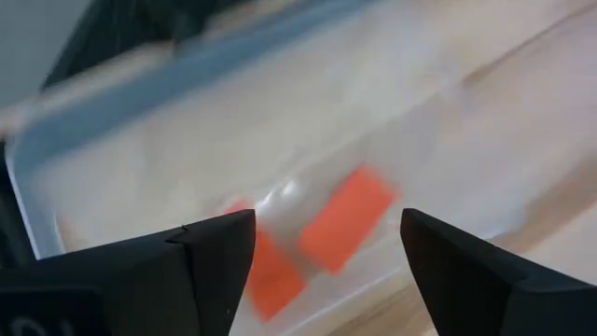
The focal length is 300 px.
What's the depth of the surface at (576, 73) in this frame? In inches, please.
10.0 inches
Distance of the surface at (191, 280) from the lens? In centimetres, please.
6.4 centimetres
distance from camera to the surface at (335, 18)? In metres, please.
0.249 metres
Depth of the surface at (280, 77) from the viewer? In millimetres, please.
235 millimetres
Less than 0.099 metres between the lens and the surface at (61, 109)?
no
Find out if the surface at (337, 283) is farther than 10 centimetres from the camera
yes
